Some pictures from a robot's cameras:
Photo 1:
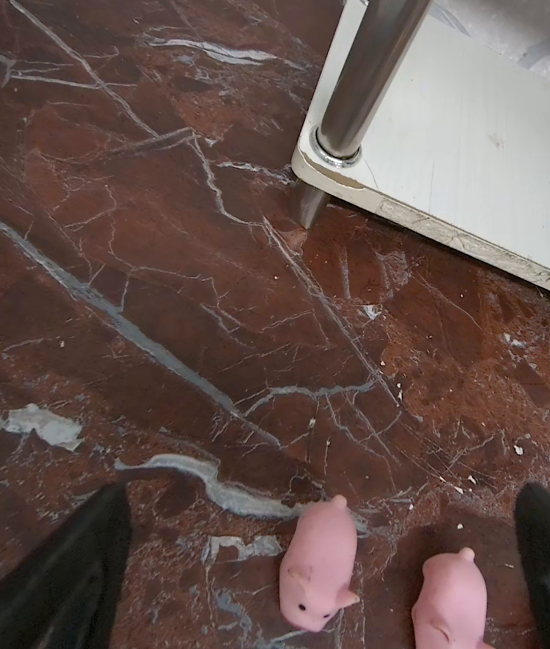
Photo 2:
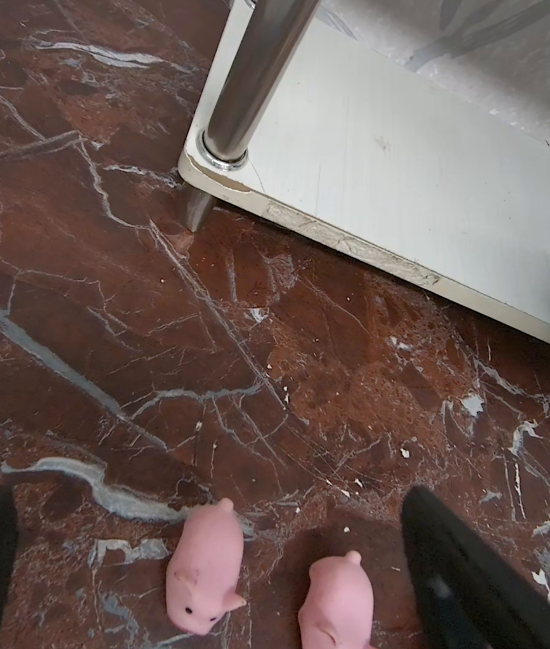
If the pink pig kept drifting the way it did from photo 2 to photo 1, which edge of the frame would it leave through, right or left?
right
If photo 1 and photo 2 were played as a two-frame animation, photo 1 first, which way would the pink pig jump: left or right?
left
